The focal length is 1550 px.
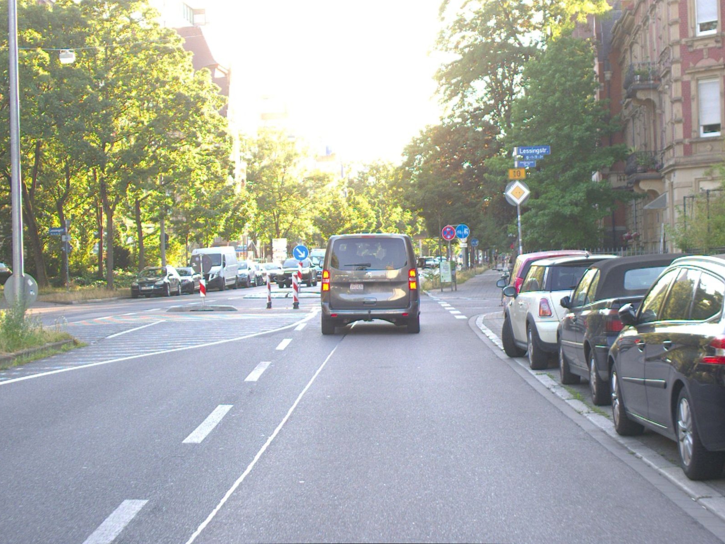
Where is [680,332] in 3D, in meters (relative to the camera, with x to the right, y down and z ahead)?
(2.23, 0.42, 10.89)

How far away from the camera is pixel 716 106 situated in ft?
181

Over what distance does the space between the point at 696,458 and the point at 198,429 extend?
5.25 meters

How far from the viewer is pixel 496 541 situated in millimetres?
8451

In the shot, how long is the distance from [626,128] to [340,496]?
60357 mm

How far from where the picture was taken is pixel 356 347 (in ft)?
85.2

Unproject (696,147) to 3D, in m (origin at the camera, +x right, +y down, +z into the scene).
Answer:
(12.00, -4.47, 55.81)

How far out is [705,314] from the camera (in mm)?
10271

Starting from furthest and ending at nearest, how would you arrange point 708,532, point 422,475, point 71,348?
point 71,348, point 422,475, point 708,532

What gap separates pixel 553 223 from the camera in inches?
2601

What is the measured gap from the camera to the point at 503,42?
75811mm

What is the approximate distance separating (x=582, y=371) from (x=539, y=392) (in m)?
0.60

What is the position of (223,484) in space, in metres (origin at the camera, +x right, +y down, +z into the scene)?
(-0.95, 1.44, 10.60)

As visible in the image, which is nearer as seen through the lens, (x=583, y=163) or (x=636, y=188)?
(x=583, y=163)

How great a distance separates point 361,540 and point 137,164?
209ft

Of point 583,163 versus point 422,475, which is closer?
point 422,475

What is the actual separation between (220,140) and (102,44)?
13034 millimetres

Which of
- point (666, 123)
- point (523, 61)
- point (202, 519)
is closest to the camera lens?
point (202, 519)

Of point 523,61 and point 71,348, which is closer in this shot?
point 71,348

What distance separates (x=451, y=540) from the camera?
843 centimetres

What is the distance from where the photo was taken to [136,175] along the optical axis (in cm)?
7839

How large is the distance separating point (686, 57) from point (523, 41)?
57.0 feet

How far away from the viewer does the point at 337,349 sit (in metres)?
25.4
